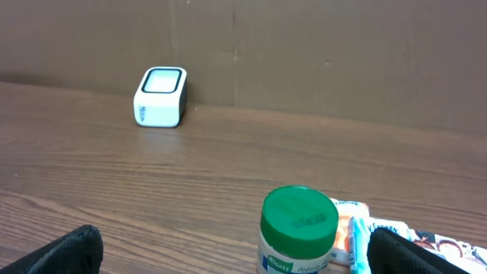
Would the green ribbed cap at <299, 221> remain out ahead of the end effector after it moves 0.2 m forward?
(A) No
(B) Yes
A
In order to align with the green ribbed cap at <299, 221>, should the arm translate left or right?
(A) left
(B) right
B
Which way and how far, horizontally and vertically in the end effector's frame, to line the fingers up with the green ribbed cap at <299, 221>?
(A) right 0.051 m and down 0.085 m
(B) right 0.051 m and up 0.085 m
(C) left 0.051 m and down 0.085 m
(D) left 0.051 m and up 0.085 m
A
